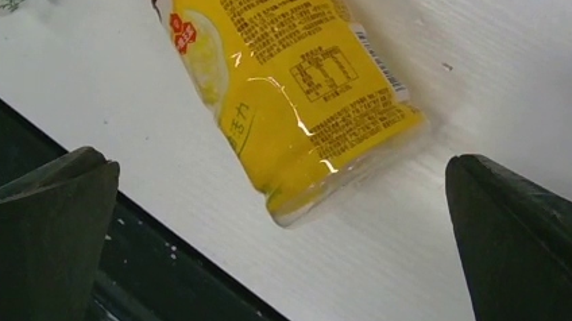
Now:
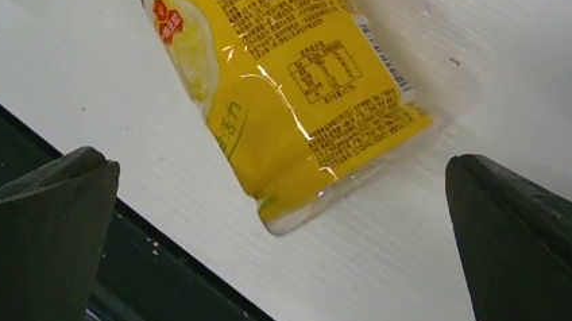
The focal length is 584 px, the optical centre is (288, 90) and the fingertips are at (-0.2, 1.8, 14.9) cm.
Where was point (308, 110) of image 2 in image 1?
[309, 108]
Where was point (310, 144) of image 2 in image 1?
[311, 139]
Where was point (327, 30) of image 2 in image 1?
[325, 36]
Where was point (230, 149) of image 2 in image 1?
[239, 147]
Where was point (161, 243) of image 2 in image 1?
[178, 247]
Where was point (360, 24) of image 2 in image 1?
[356, 32]
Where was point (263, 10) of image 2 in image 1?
[268, 19]
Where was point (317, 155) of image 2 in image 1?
[317, 149]
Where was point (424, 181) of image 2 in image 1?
[423, 180]
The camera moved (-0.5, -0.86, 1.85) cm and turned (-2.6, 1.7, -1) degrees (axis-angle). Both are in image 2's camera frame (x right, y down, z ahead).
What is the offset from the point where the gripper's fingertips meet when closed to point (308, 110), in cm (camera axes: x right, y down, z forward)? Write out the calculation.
In image 1: (309, 108)
Lens distortion: small
Corrected for the turn = (309, 108) rotated by (2.6, -1.7, 1) degrees = (292, 82)
Disparity in y = 82 - 110 = -28 px
Pixels from centre = 82 - 90 = -8 px
Depth = (focal length · move down - pixels from centre · move ahead) / disparity = (584 · (-0.86) - (-8) · 1.85) / (-28) = (-502.24 - (-14.8)) / (-28) = -487.44 / (-28) = 17.4 cm
Right of the camera = (x - centre x) · depth / focal length = (308 - 288) · 17.4 / 584 = 0.6 cm
Down from the camera = (y - centre y) · depth / focal length = (110 - 90) · 17.4 / 584 = 0.6 cm
From the fingertips = (right, down, depth) - fingertips = (0.6, 0.6, 17.4) - (-0.2, 1.8, 14.9) = (0.8, -1.2, 2.5) cm
Is that point where the fingertips would close? no
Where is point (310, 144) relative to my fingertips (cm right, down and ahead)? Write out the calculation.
In image 1: (311, 139)
Lens distortion: small
Corrected for the turn = (311, 139) rotated by (2.6, -1.7, 1) degrees = (293, 113)
Disparity in y = 113 - 144 = -31 px
Pixels from centre = 113 - 90 = 23 px
Depth = (focal length · move down - pixels from centre · move ahead) / disparity = (584 · (-0.86) - 23 · 1.85) / (-31) = (-502.24 - 42.55) / (-31) = -544.79 / (-31) = 17.6 cm
Right of the camera = (x - centre x) · depth / focal length = (310 - 288) · 17.6 / 584 = 0.7 cm
Down from the camera = (y - centre y) · depth / focal length = (144 - 90) · 17.6 / 584 = 1.6 cm
From the fingertips = (right, down, depth) - fingertips = (0.7, 1.6, 17.6) - (-0.2, 1.8, 14.9) = (0.9, -0.2, 2.7) cm
Is that point where the fingertips would close? no
